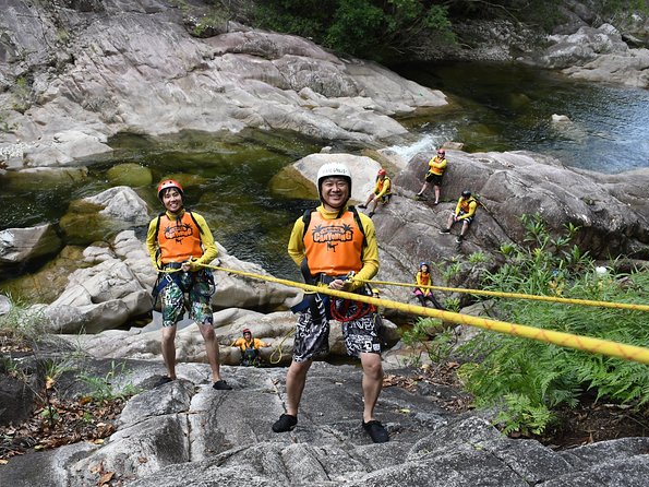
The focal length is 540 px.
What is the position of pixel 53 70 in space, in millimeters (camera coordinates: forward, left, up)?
(22019, 11074, 7078)

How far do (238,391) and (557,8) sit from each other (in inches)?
1654

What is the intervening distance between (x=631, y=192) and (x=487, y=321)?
45.2ft

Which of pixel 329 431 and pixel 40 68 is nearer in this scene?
pixel 329 431

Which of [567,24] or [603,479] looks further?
[567,24]

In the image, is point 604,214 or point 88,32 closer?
point 604,214

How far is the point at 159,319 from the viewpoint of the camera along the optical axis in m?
10.3

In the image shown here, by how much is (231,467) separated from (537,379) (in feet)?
6.91

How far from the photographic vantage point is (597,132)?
2248cm

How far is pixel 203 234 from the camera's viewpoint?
18.2ft

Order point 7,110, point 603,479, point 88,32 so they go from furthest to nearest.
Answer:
point 88,32 > point 7,110 > point 603,479

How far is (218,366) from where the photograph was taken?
5596mm

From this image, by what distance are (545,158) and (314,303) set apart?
546 inches

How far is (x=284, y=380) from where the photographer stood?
238 inches

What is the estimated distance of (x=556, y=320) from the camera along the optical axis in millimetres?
4287

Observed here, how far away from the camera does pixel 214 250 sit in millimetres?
5517

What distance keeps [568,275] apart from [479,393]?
3776 mm

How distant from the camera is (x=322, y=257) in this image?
4.22m

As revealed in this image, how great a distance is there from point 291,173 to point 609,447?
15315mm

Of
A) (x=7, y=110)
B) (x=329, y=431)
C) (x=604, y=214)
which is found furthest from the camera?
(x=7, y=110)

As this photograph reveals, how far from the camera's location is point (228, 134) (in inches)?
814

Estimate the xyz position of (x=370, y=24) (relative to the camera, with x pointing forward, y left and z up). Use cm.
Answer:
(2695, -226, 1081)

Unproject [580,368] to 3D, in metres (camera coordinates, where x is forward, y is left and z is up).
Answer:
(3.52, -1.64, -0.80)
